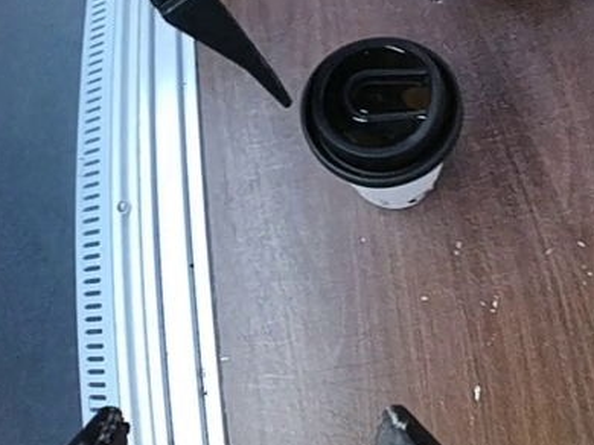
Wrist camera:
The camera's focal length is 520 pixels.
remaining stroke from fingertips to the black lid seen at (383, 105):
18.9 cm.
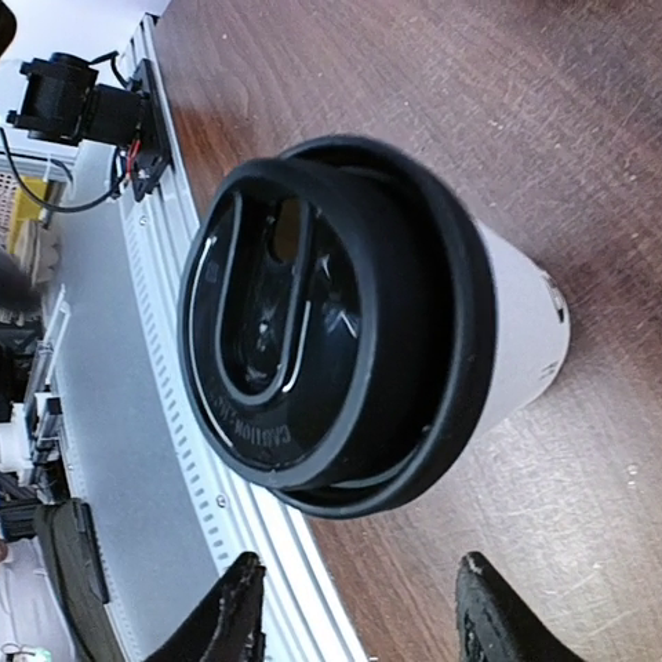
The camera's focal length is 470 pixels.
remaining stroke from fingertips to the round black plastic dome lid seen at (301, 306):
1.7 cm.
